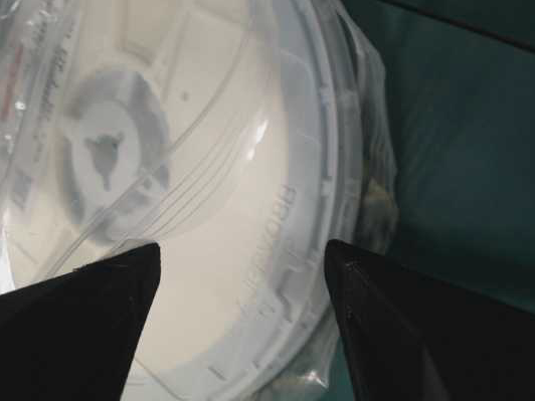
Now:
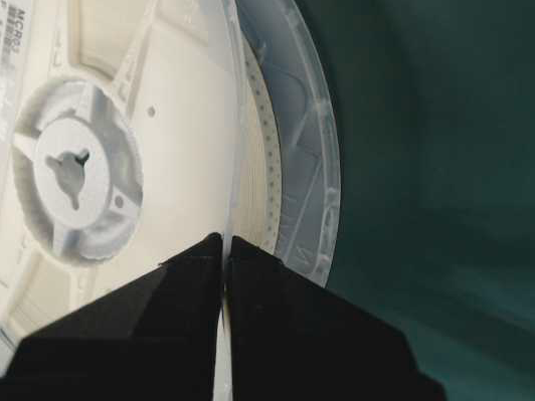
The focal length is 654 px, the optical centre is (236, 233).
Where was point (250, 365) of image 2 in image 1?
on the gripper
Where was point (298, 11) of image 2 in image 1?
moved
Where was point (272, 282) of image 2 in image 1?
on the gripper
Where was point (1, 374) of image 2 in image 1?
on the gripper
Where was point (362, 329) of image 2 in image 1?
on the gripper
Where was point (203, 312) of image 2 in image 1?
on the gripper
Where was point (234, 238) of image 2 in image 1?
moved
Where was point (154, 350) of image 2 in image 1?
on the gripper
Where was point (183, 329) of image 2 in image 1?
on the gripper
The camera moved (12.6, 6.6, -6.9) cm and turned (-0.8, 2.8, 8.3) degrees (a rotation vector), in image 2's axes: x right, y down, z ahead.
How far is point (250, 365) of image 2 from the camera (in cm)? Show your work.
In image 1: it moves with the camera, so can't triangulate
Depth by eye ≈ 8.0 cm
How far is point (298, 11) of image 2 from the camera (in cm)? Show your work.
In image 1: it moved, so can't triangulate
Depth by eye ≈ 15.9 cm
